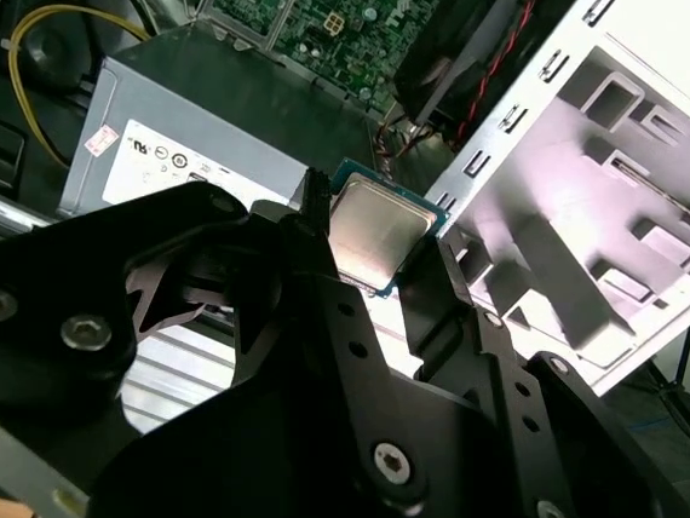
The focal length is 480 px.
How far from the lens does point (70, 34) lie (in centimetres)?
31.8

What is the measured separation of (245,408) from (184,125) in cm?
15.9

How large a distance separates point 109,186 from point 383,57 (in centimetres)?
19.6

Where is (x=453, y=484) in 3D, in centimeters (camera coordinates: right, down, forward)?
(1.7, 3.5, 7.3)

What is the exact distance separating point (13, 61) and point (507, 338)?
0.29 metres

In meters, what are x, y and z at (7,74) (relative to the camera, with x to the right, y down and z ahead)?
(-0.231, -0.127, 0.321)

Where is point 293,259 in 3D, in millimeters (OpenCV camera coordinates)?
(-11, 0, 100)

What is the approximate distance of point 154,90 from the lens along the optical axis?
192 mm

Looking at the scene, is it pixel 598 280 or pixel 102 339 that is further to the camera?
pixel 598 280

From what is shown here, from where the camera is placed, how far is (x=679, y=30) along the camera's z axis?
1.053 feet

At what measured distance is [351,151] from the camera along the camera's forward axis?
25.9cm

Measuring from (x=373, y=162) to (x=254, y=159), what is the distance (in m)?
0.08

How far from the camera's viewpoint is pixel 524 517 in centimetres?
6.7

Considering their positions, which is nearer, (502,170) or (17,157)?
(17,157)

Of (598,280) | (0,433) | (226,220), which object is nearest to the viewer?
(0,433)

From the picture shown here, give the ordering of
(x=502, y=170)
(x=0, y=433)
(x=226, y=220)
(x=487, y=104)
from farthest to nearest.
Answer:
(x=502, y=170) > (x=487, y=104) > (x=226, y=220) > (x=0, y=433)

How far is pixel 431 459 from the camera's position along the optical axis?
0.08 meters

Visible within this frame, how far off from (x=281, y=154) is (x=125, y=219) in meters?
0.12

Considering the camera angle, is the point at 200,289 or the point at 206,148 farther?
the point at 206,148

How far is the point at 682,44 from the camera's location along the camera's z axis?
0.33 m

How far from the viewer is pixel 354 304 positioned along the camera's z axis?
0.09m

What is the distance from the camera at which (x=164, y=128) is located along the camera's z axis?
0.20m

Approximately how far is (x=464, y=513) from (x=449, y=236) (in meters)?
0.33
